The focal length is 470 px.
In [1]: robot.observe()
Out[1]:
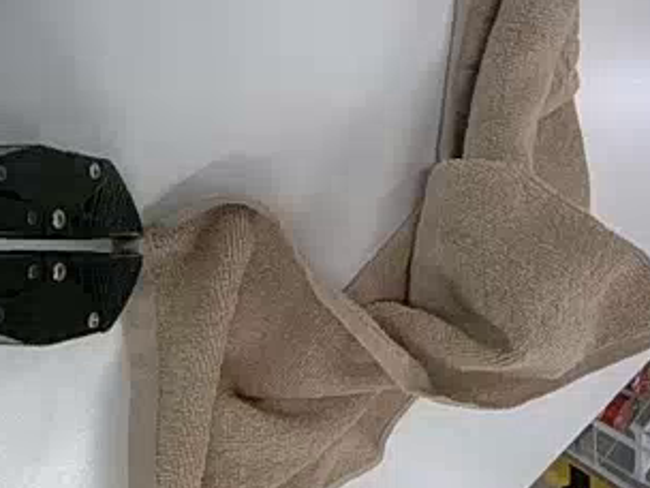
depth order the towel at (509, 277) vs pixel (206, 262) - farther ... the towel at (509, 277)
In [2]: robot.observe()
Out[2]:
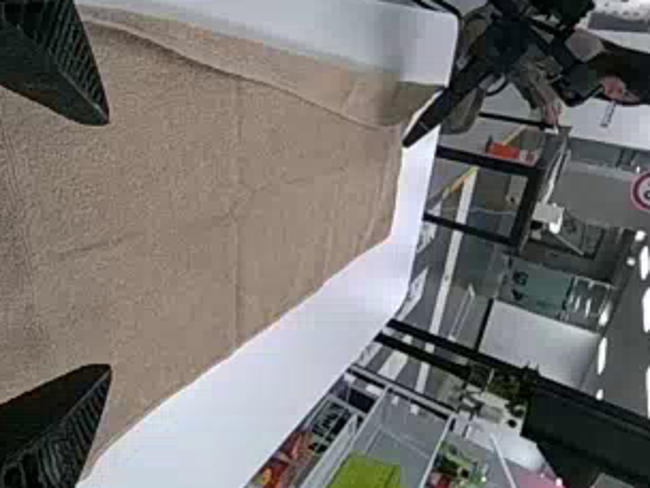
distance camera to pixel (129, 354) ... 0.35 m
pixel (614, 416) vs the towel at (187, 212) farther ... pixel (614, 416)
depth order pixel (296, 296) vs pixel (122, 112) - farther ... pixel (296, 296)
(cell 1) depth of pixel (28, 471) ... 0.20 m
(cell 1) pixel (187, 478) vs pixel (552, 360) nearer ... pixel (187, 478)
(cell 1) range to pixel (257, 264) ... 0.23 m
